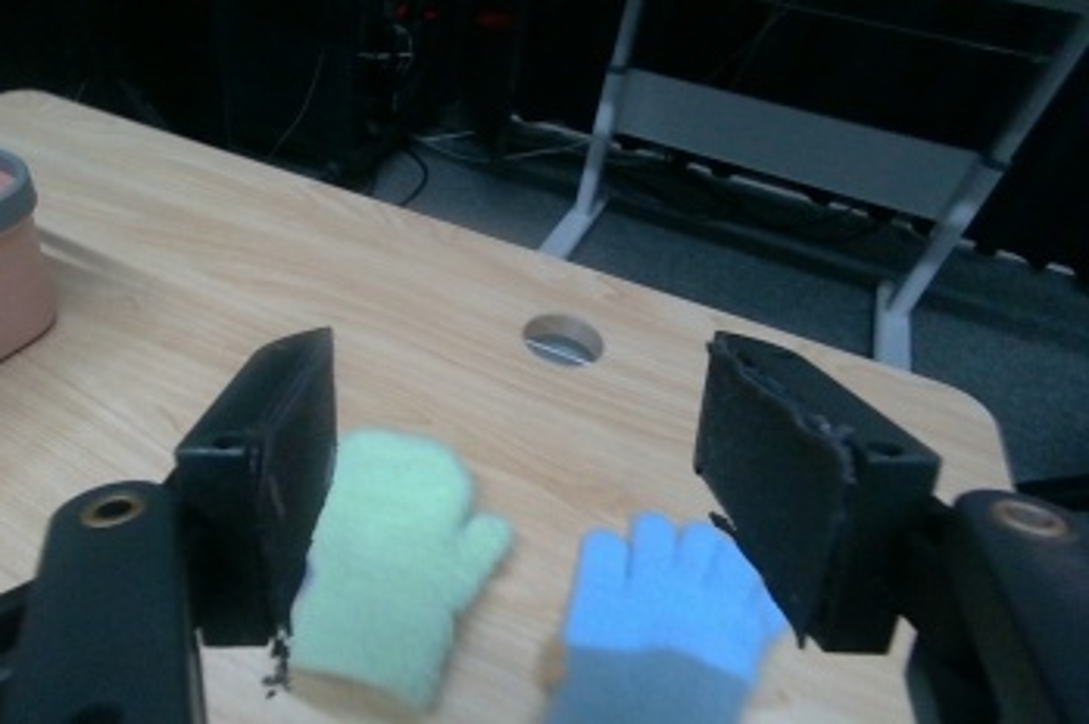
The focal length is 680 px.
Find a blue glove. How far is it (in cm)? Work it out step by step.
Position in the image: (663, 610)
Endpoints: (568, 610), (766, 654)
Span in the image = √((766 − 568)² + (654 − 610)²) = 203 px
True span ≈ 7.7 cm
Distance from the camera = focal length × true span ÷ span in the image = 680 × 7.7 ÷ 203 = 25.8 cm
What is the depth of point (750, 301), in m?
1.569
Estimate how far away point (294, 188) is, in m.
0.521
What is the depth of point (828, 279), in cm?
166.5
